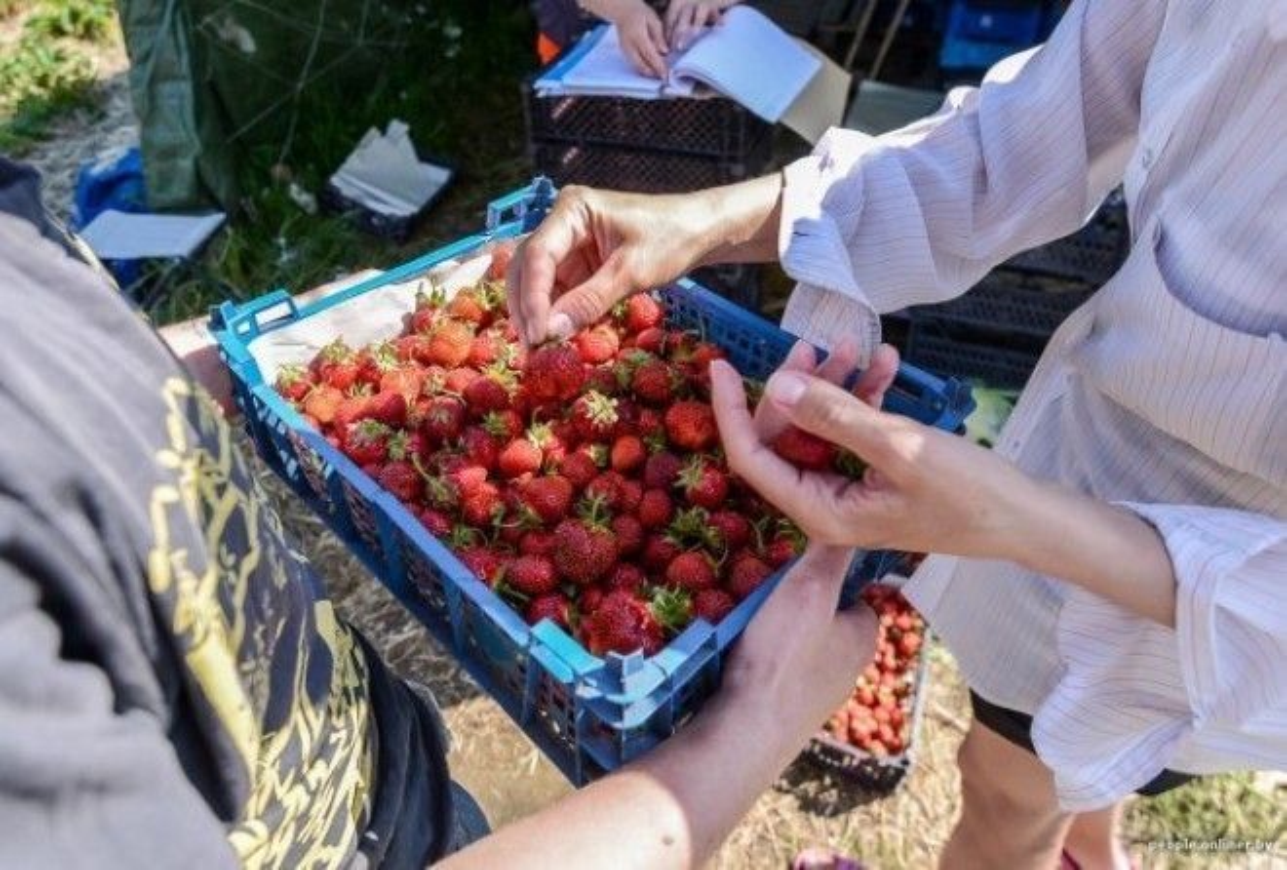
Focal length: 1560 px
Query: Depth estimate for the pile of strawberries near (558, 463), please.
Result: about 45.4 inches
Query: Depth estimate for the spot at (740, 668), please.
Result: about 38.2 inches
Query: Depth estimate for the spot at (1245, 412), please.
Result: about 35.5 inches
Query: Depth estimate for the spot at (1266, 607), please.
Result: about 33.4 inches
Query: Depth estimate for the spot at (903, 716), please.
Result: about 57.7 inches
